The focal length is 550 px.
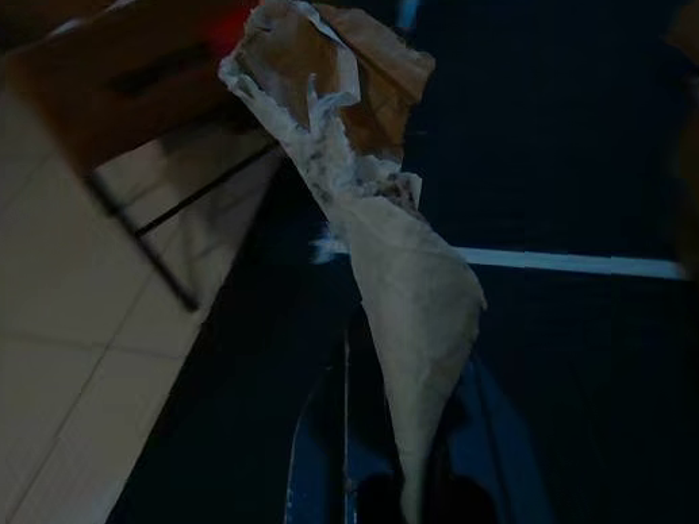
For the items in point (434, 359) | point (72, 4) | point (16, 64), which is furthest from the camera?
point (72, 4)

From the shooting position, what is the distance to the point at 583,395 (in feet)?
2.654

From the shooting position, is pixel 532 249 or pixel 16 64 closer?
pixel 16 64

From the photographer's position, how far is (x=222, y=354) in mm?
991

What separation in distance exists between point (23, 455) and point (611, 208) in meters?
1.136

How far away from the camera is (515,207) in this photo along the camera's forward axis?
107.4 cm

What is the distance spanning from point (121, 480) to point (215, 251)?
459 mm

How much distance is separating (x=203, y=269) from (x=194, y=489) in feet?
1.419

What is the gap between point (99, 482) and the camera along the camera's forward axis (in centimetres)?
90.8

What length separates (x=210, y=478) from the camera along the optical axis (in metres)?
0.863

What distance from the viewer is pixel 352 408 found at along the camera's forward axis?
0.231 feet

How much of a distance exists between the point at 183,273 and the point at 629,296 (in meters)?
0.829

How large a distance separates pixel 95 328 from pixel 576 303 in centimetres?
90.2

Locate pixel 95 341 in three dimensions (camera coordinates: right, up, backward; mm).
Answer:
(-496, -154, -1092)

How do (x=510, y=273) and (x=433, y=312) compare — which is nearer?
(x=433, y=312)

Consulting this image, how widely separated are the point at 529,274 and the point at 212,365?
574 mm

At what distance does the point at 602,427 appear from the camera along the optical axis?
0.777 m

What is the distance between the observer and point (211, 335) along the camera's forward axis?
3.352ft

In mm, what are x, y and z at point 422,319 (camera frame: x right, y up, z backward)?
(9, -7, -70)

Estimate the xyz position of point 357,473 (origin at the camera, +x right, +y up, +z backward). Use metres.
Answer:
(0.001, -0.025, -0.067)

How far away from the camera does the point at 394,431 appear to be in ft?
0.231

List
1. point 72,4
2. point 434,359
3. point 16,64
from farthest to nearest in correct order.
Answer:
1. point 72,4
2. point 16,64
3. point 434,359

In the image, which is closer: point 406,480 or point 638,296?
point 406,480
